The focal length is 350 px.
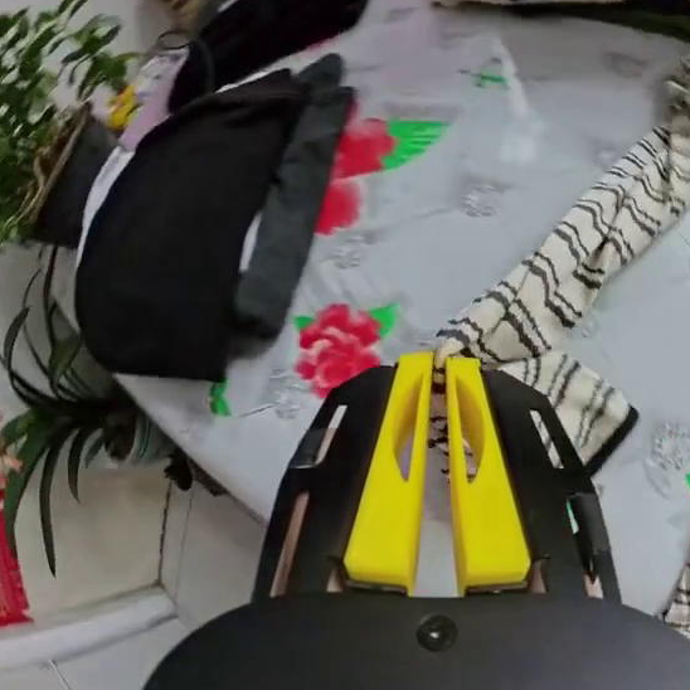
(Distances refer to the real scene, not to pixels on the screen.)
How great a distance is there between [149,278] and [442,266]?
0.897 feet

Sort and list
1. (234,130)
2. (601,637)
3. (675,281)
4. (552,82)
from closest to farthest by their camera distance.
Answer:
1. (601,637)
2. (675,281)
3. (552,82)
4. (234,130)

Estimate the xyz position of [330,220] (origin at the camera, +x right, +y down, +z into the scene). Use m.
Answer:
(-0.018, -0.120, 0.340)

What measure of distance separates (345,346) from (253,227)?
5.76 inches

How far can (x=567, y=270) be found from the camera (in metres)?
0.217

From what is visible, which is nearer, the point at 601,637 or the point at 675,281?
the point at 601,637

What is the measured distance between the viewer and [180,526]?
1.583 meters

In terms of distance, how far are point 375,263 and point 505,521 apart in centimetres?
26.9

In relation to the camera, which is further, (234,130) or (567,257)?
(234,130)

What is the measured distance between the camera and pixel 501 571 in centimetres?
5.4

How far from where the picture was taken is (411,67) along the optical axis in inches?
13.35

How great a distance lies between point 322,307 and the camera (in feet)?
1.071

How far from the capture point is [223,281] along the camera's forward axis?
0.309 m

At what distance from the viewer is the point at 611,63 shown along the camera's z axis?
0.230 metres

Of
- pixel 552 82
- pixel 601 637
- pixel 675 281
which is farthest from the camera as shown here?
pixel 552 82

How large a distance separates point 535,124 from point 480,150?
0.061 meters

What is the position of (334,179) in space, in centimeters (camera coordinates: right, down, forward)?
(-1.7, -16.9, 34.9)

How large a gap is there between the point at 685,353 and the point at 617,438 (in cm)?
8.5

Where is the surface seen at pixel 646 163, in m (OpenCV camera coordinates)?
(0.230, -0.155, 0.193)

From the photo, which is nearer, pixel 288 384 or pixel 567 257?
pixel 567 257

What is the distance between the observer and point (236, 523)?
4.642 ft

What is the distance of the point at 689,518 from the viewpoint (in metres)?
0.150

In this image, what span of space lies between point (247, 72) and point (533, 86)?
471mm
